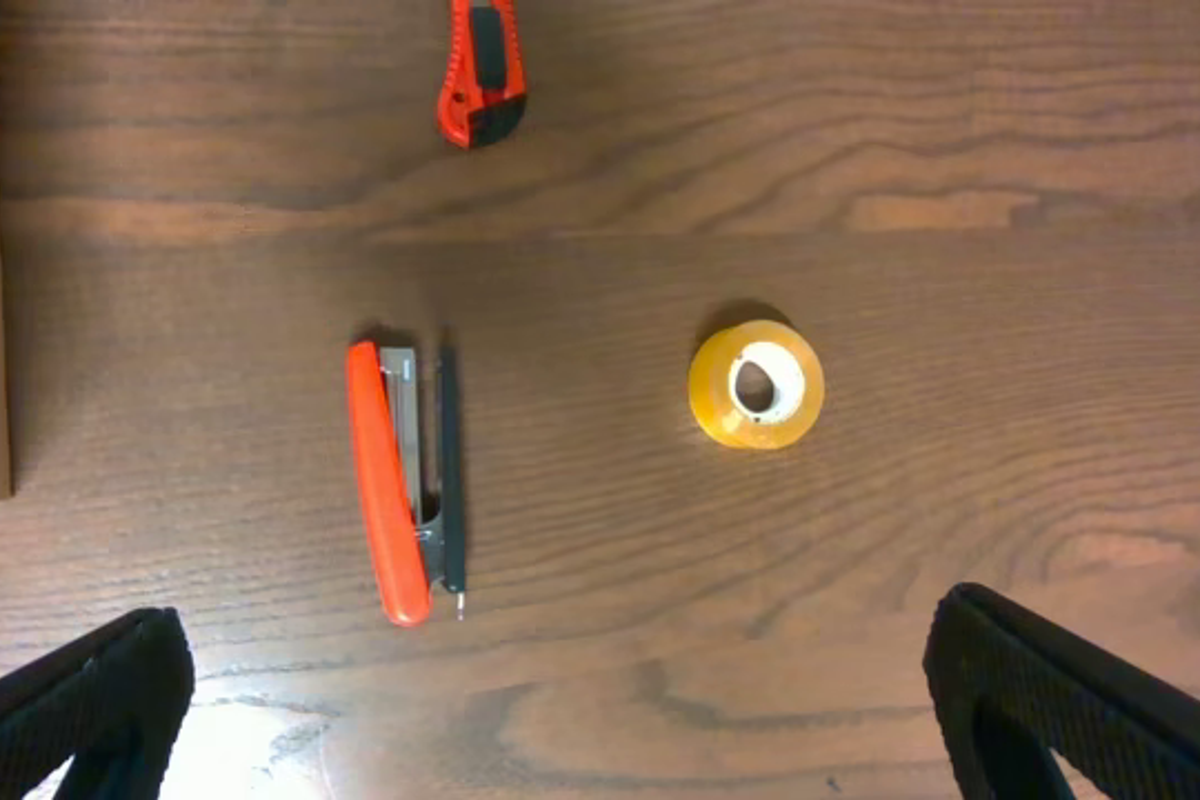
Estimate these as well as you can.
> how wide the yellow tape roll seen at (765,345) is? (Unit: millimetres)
approx. 58 millimetres
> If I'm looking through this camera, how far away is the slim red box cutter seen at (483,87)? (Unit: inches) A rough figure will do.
approx. 12 inches
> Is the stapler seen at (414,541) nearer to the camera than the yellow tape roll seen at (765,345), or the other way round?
the stapler
